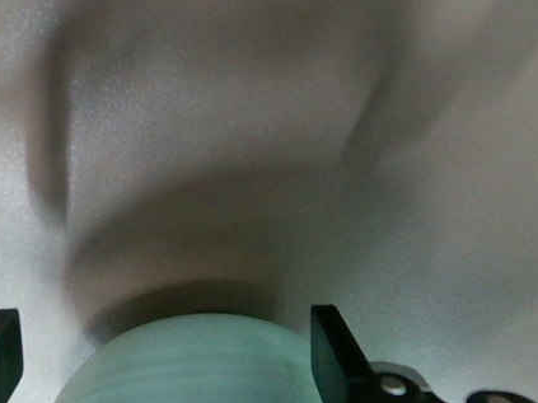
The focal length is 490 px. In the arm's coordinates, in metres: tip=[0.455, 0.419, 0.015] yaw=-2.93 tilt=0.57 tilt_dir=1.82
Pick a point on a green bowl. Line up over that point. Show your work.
Green bowl: at (190, 385)
Spot straight below the gripper: (167, 311)
Error right in the picture ≈ 0.007 m
Error up in the picture ≈ 0.007 m, after correcting for the viewing angle (in raw pixels, the point is below the landing spot)
Picture right, in the arm's axes = (cos(yaw), sin(yaw)) = (cos(-2.93), sin(-2.93)) = (-0.978, -0.210)
Picture up, in the arm's axes = (-sin(yaw), cos(yaw)) = (0.210, -0.978)
Move = error right × picture right + error up × picture up = 0.007 × (-0.978, -0.210) + 0.007 × (0.210, -0.978) = (-0.005, -0.008) m
Target = tip + move = (0.455, 0.419) + (-0.005, -0.008) = (0.450, 0.411) m
Distance to move = √((-0.005)² + (-0.008)²) = 0.009 m
Lined up already (within 0.02 m)? 0.009 < 0.02, so yes
